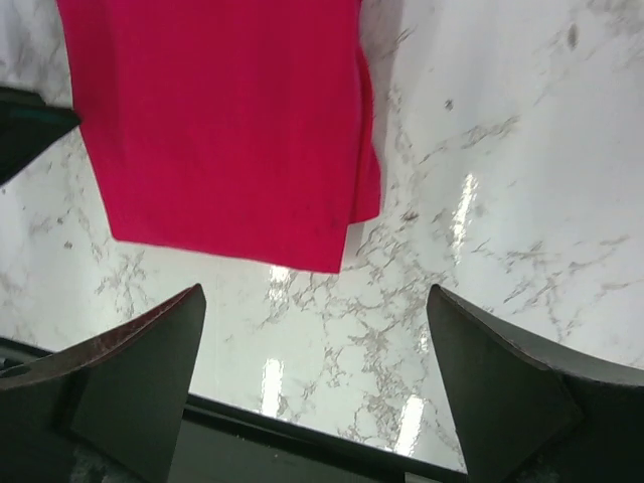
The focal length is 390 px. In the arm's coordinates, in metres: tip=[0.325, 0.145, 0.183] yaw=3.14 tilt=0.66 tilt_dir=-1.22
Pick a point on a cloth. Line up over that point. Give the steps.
Cloth: pixel (224, 110)
Where the gripper would land: (371, 218)
Gap right in the picture: about -0.105 m
Gap up in the picture: about 0.079 m
Picture right, in the arm's axes = (cos(yaw), sin(yaw)) = (cos(3.14), sin(3.14)) = (-1.000, 0.002)
Picture up, in the arm's axes = (-sin(yaw), cos(yaw)) = (-0.002, -1.000)
Move = gap right * picture right + gap up * picture up = -0.105 * (-1.000, 0.002) + 0.079 * (-0.002, -1.000) = (0.105, -0.079) m
Goal = tip + move = (0.325, 0.145) + (0.105, -0.079) = (0.430, 0.066) m
Length of the move = sqrt(0.105^2 + (-0.079)^2) = 0.131 m
Lined up before the move (within 0.02 m)? 0.131 >= 0.02, so no
